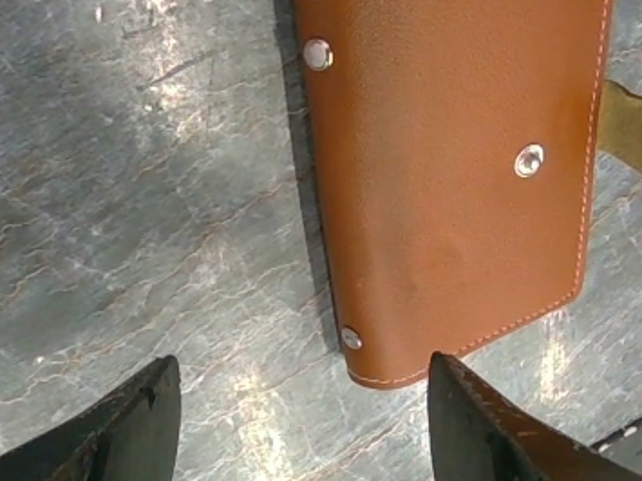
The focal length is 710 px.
What distance is point (382, 127) from the camera at? Report lengths in millimeters. Leave out the unit.

156

How far off is point (214, 277) from whoever took this picture? Report lengths in millimeters. Leave out the unit.

169

What depth would a depth sensor at the camera report for point (105, 442)? Report lengths in millimeters. Leave out the unit.

96

At what distance from the camera does point (181, 82) appear? Report lengths in millimeters. Leave out the unit.

148

From this vantage point, how far off is point (377, 212)? Report lengths in millimeters. Leave out the unit.

165

Say how far point (557, 71) is from point (214, 277). Report lengths in millimeters. Leave out the unit.

97

distance from point (490, 60) to point (382, 127)? Report lengths in millimeters. Leave out the unit.

30

Please report the distance between the lens and point (490, 60). Report lengths in millimeters. Leave out the unit.

162

